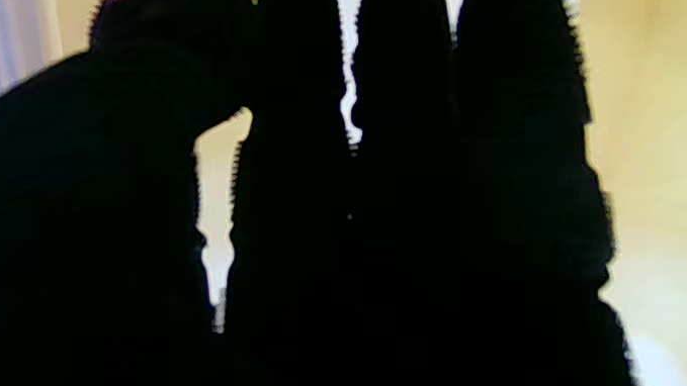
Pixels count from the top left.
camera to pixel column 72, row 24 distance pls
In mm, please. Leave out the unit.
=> 493
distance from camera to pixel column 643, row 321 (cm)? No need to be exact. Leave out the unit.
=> 50
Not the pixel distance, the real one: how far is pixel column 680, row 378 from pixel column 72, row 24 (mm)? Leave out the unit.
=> 627
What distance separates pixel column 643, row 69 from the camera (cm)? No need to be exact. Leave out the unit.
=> 42
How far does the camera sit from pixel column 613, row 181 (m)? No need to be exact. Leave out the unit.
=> 0.46
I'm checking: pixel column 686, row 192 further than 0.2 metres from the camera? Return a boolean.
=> true
